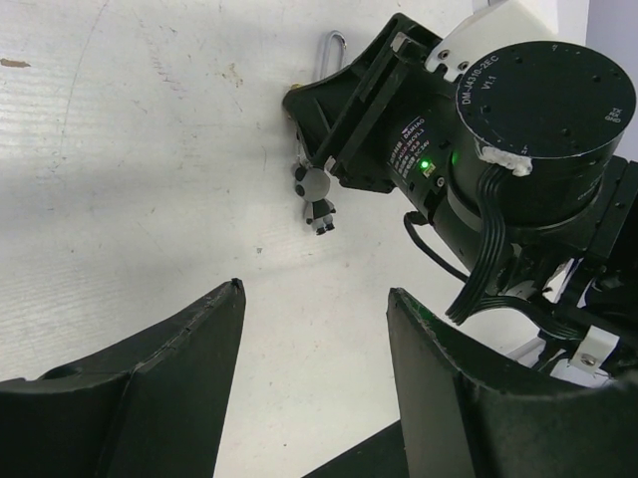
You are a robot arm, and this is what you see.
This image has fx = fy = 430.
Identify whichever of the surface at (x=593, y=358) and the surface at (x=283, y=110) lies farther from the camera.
surface at (x=283, y=110)
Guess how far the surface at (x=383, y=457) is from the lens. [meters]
0.46
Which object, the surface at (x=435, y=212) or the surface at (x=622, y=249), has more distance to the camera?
surface at (x=435, y=212)
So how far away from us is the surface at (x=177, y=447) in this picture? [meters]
0.09
